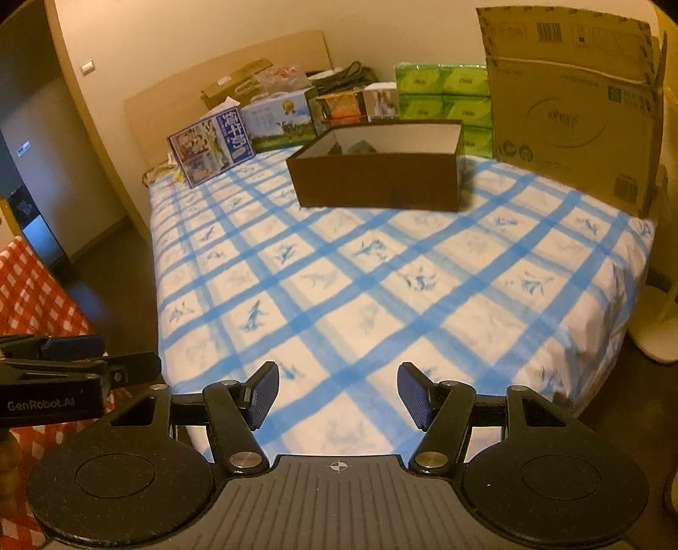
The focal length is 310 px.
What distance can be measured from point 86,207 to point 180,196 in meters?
2.140

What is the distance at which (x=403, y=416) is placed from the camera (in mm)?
302

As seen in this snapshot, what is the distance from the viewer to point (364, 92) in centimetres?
82.3

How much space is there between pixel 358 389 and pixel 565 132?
24.97 inches

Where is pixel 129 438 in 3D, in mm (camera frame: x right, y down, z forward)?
(-48, 34, 55)

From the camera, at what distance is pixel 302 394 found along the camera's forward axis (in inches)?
13.74

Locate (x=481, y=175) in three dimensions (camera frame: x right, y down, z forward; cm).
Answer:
(32.0, -26.0, 62.7)

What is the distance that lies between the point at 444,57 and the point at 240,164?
3.397 ft

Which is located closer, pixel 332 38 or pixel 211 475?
pixel 211 475

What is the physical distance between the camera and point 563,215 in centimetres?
47.1

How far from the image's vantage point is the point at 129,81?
3.993 ft

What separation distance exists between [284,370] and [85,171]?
2938 mm

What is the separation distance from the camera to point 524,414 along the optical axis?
2.70 inches

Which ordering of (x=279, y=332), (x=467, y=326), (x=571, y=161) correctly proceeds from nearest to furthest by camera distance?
(x=467, y=326) < (x=279, y=332) < (x=571, y=161)

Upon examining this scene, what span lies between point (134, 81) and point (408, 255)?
6.126 ft

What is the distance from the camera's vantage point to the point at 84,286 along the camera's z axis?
76.08 inches

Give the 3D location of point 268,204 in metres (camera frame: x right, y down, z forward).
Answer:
(-0.169, -0.213, 0.743)

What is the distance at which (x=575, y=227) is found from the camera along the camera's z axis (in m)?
0.438

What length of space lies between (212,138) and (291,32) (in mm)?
1242

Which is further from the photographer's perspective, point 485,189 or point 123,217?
point 123,217

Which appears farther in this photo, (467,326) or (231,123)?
(231,123)

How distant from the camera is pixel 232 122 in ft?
3.310

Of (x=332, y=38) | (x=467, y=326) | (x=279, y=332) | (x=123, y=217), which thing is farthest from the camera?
(x=123, y=217)
